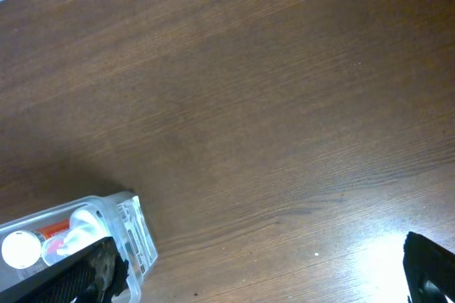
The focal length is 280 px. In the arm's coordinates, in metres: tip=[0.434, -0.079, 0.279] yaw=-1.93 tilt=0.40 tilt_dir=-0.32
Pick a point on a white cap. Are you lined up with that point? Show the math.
White cap: at (21, 244)
Going straight down, the gripper lands at: (254, 170)
Gap right in the image ≈ -0.211 m
Gap up in the image ≈ -0.057 m
Image right, in the arm's axes = (cos(yaw), sin(yaw)) = (cos(-1.93), sin(-1.93)) = (-0.352, -0.936)
Image up, in the arm's axes = (-sin(yaw), cos(yaw)) = (0.936, -0.352)
Move = gap right × image right + gap up × image up = -0.211 × (-0.352, -0.936) + (-0.057) × (0.936, -0.352) = (0.021, 0.218) m
New position = tip + move = (0.434, -0.079) + (0.021, 0.218) = (0.455, 0.139) m
Distance to move = √(0.021² + 0.218²) = 0.219 m
Lined up (within 0.02 m)? 0.219 ≥ 0.02, so no
